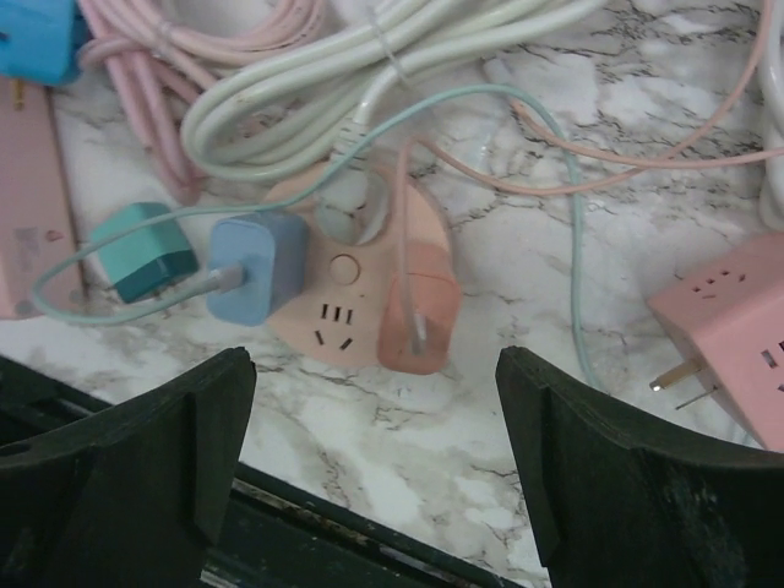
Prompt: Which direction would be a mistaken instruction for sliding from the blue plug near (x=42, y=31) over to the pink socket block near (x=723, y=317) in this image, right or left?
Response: left

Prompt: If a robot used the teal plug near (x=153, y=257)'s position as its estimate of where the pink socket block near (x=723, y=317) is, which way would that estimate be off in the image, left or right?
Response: left

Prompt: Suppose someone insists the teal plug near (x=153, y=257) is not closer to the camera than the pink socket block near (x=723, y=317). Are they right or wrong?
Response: right

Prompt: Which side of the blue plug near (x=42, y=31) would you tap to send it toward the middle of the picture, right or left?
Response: left

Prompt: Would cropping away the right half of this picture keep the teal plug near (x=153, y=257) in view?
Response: yes

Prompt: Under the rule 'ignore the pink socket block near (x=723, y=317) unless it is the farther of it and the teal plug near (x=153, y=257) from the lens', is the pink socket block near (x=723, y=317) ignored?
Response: yes

